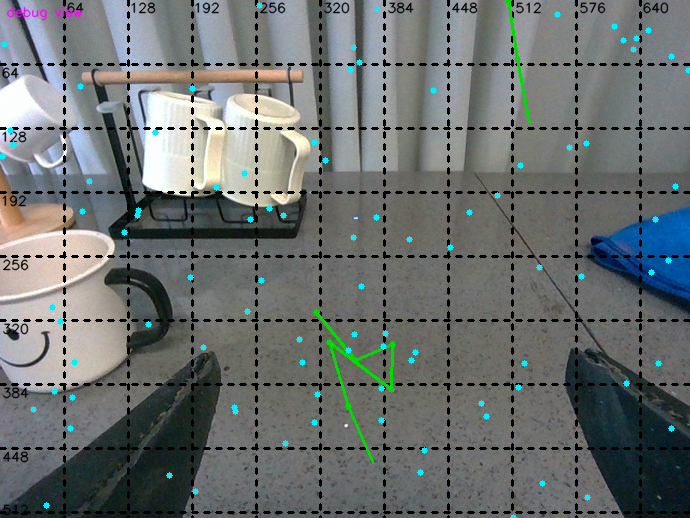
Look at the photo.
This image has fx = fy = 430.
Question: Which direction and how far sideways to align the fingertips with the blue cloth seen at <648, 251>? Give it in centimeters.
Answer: right by 29.3

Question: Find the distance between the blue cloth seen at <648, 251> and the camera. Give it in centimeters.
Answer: 42.3

